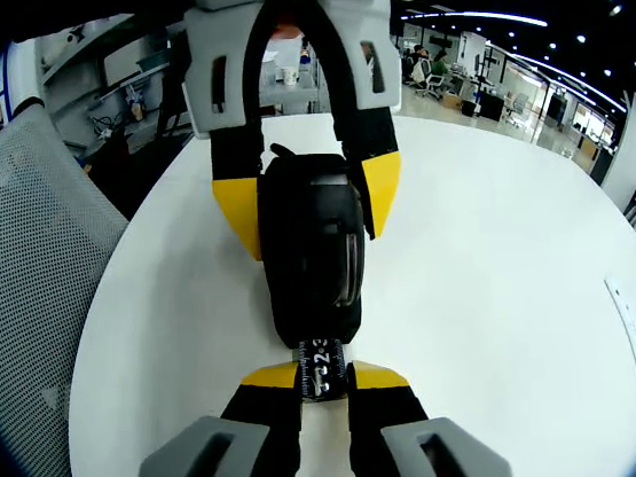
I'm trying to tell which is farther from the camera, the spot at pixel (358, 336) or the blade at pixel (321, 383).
spot at pixel (358, 336)
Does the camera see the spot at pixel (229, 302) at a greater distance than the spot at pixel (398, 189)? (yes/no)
no
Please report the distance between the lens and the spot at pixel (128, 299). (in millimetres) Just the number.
147
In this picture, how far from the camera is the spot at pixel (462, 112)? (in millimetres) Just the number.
3117
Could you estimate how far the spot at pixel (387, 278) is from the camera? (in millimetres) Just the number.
162
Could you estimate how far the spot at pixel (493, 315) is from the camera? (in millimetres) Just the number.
135
